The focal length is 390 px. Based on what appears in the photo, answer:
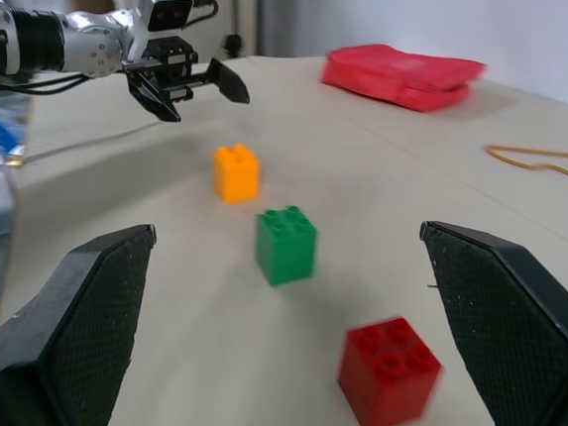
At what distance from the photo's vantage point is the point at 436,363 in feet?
0.55

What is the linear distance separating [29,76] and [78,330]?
1.255 ft

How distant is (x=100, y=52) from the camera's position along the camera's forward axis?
36.9 centimetres

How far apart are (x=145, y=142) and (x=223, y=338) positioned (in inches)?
11.45

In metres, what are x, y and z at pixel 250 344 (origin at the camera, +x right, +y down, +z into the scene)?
(-0.018, 0.071, 0.213)

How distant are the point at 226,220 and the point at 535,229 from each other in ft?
0.81

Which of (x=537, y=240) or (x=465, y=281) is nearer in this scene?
(x=465, y=281)

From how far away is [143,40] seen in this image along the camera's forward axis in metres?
0.37

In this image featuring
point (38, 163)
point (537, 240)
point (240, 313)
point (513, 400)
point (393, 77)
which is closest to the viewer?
point (513, 400)

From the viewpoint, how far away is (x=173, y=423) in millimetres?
174

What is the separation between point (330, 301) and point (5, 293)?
0.20m

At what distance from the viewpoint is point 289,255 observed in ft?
0.80

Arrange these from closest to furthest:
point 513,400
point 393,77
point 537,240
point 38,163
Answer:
point 513,400, point 537,240, point 38,163, point 393,77

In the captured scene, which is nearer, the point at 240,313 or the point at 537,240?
the point at 240,313

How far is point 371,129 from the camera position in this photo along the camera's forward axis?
50.6 centimetres

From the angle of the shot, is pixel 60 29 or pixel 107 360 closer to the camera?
pixel 107 360

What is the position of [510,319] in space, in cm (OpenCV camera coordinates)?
(4.0, 1.9, 7.0)

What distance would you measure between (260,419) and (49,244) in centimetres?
20.6

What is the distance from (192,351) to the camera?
0.21 meters

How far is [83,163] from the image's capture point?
386 millimetres

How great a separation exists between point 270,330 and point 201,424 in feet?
0.20

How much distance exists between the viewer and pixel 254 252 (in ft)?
0.92

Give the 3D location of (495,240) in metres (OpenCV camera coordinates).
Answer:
(0.044, 0.006, 0.083)
